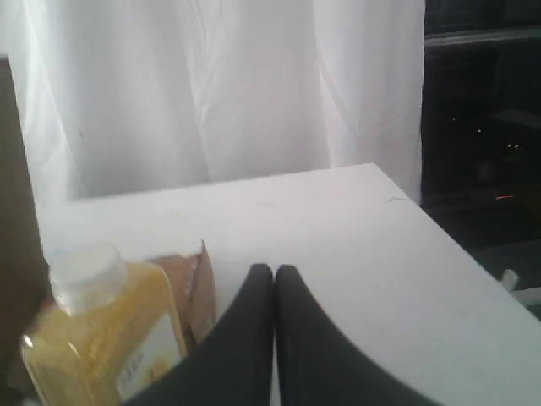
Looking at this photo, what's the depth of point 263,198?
66.7 centimetres.
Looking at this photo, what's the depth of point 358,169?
73.2 centimetres.
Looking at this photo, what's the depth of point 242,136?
81.7 centimetres.
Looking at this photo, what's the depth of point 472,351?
34.7 centimetres.
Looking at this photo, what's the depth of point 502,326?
36.8 centimetres.
